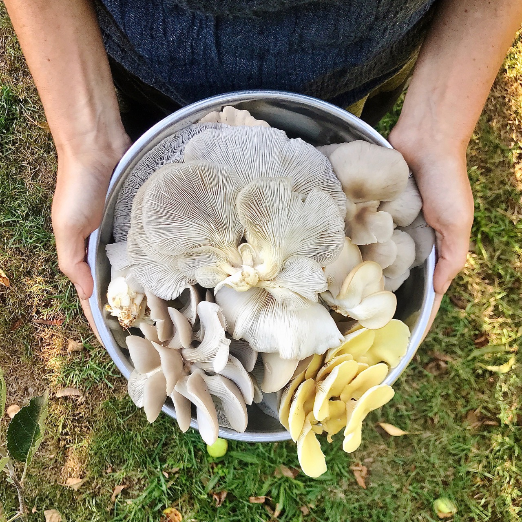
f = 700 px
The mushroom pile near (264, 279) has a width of 28.2 centimetres.
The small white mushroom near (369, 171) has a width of 7.2 centimetres.
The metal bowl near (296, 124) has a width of 32.7 centimetres.
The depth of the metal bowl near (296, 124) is 67.9 centimetres.
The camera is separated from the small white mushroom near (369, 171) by 61.4 centimetres.
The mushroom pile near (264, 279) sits 58.7 centimetres from the camera.
